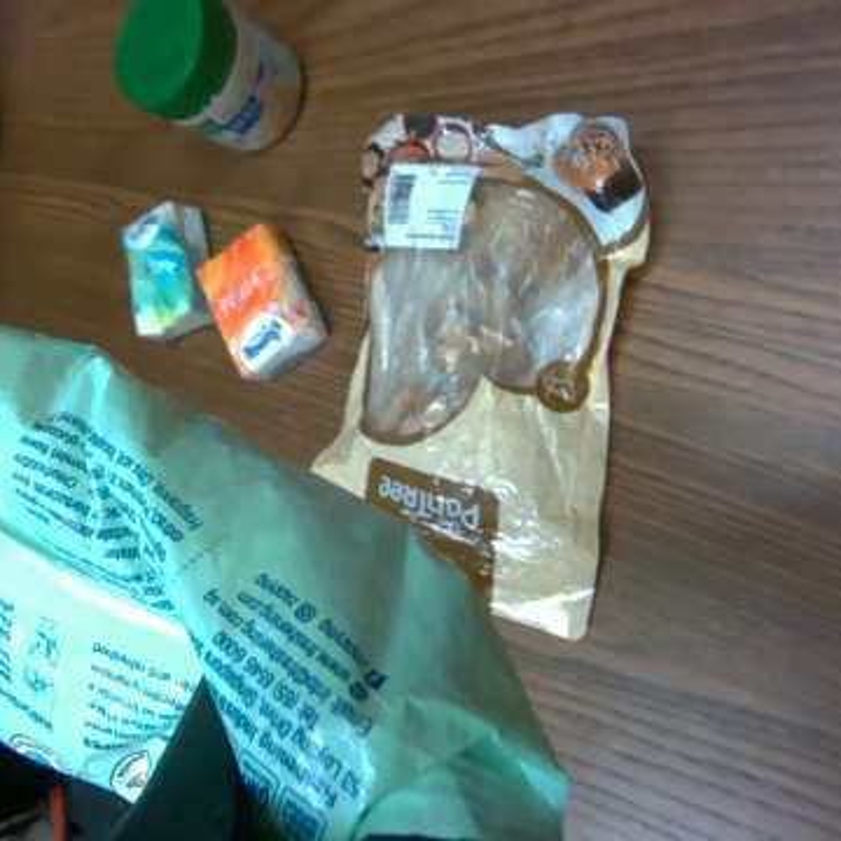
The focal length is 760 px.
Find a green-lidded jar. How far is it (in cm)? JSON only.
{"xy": [206, 71], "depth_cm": 37.2}
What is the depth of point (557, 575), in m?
0.334
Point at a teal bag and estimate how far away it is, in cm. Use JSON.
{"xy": [164, 561], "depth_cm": 8.1}
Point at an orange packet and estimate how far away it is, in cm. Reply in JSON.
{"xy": [269, 318], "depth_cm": 40.9}
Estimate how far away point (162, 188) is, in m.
0.500
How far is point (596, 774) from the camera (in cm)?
33.3
